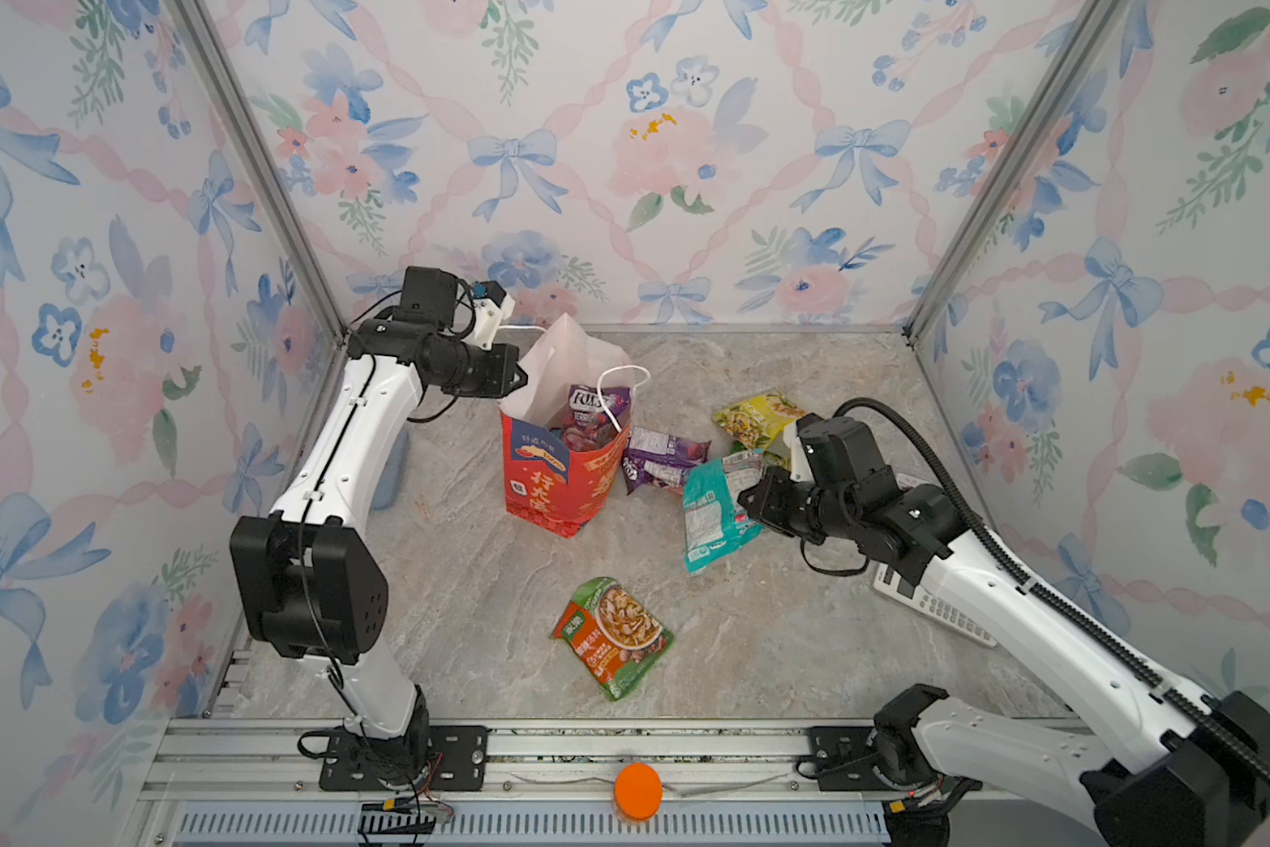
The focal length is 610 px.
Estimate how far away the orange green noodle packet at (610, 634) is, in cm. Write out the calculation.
True size: about 14.6 cm
Opposite edges: (572, 596), (649, 672)
Size in the image = sqrt((649 - 572)^2 + (672 - 596)^2) = 108 px
Distance from the camera = focal length * true size / size in the image = 610 * 14.6 / 108 = 82.5 cm
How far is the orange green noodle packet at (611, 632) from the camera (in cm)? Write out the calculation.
True size: about 11.6 cm
Opposite edges: (582, 661), (640, 602)
Size in the image = sqrt((640 - 582)^2 + (661 - 602)^2) = 83 px
Distance from the camera = focal length * true size / size in the image = 610 * 11.6 / 83 = 85.3 cm
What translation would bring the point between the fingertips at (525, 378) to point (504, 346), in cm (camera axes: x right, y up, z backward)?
-1.3, 3.6, 10.5
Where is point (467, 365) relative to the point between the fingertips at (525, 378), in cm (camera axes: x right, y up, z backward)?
-5.3, 1.2, 13.0
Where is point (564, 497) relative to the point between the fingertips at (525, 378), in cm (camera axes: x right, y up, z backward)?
5.4, -17.2, -3.4
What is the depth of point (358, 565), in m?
0.464
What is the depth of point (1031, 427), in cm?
95.0
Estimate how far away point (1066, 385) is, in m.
0.888
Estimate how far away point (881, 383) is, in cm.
115.3
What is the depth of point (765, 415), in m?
1.053
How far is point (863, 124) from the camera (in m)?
0.951
